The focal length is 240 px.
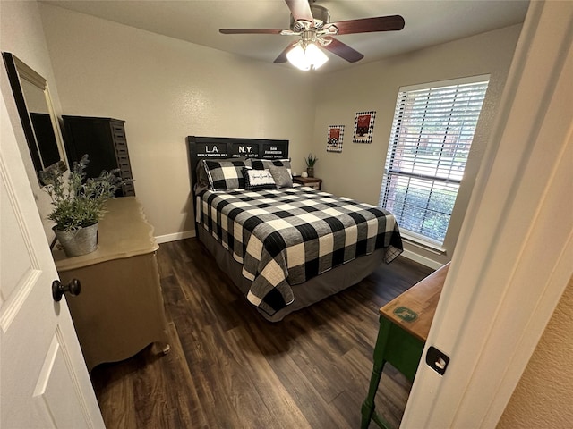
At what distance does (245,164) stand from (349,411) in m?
2.70

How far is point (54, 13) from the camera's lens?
2.08 meters

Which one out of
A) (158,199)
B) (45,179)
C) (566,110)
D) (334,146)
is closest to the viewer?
(566,110)

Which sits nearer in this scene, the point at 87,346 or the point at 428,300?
the point at 428,300

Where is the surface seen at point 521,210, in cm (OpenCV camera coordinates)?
(36, -1, 36)

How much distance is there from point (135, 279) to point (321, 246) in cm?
125

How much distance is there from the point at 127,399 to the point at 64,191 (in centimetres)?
155

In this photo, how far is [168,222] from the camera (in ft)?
10.3

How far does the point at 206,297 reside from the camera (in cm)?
212

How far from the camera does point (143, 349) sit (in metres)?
1.59

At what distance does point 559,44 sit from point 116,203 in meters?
2.55

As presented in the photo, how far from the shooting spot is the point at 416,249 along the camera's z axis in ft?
9.69

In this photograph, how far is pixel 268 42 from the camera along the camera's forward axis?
261 cm

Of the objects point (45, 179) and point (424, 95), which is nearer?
point (45, 179)

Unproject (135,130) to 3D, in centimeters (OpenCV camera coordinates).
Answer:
(-169, -95, 266)

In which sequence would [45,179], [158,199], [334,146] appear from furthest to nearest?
1. [334,146]
2. [158,199]
3. [45,179]

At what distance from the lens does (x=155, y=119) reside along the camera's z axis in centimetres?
274

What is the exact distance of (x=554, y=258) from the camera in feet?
1.16

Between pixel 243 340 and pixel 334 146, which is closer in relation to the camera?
pixel 243 340

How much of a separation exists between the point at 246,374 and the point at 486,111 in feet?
9.91

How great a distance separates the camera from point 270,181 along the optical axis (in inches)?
121

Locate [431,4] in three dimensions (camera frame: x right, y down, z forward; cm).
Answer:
(110, -160, 180)

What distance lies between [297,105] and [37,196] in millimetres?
3400
